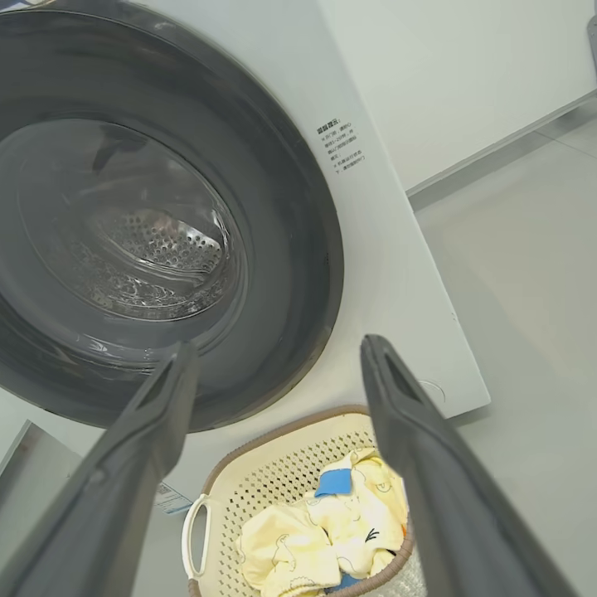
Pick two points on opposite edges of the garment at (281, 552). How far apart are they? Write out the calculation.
True size: about 12.0 cm
Edges: (239, 558), (331, 545)
Apparent size = sqrt((331 - 239)^2 + (558 - 545)^2) = 93 px
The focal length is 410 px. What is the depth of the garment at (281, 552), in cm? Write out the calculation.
Distance = focal length * true size / apparent size = 410 * 12.0 / 93 = 52.9 cm
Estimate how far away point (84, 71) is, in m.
0.306
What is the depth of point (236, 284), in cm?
46.2
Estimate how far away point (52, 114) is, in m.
0.343
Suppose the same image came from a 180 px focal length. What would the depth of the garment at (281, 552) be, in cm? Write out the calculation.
Distance = focal length * true size / apparent size = 180 * 12.0 / 93 = 23.2 cm
